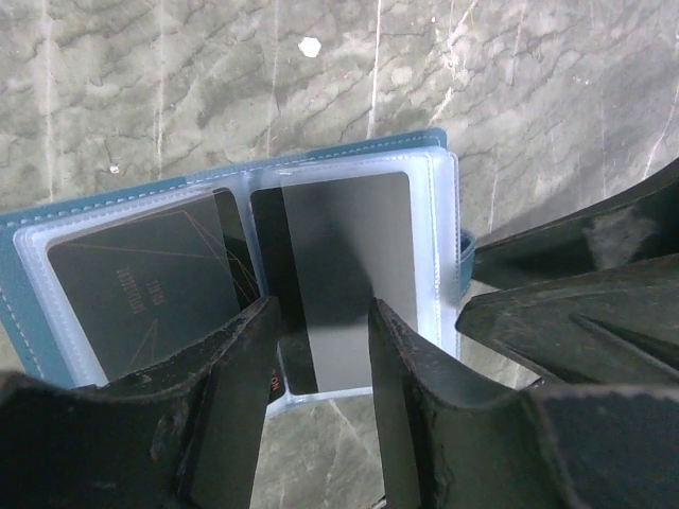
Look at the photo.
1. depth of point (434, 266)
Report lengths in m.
Its depth is about 0.151 m.
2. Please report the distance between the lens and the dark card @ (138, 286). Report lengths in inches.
I'd say 4.8 in.
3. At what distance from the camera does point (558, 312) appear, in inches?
5.0 in.
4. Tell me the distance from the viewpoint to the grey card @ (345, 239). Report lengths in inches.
Close to 5.7 in.
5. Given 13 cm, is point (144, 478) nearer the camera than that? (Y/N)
Y
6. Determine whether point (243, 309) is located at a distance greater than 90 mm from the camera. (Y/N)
Y
